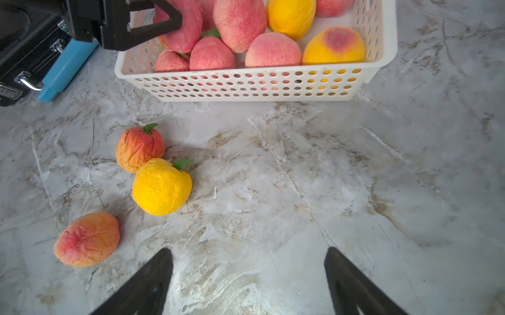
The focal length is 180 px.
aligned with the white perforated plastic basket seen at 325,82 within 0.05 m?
nope
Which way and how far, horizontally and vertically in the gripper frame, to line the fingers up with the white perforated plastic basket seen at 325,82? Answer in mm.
89 mm right and 67 mm up
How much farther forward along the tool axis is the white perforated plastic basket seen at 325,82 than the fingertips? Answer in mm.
approx. 163 mm
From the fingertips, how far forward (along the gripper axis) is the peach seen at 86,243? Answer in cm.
approx. 9.4 cm
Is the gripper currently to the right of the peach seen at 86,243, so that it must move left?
yep
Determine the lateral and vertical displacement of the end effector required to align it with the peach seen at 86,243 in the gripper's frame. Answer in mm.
211 mm left and 109 mm down
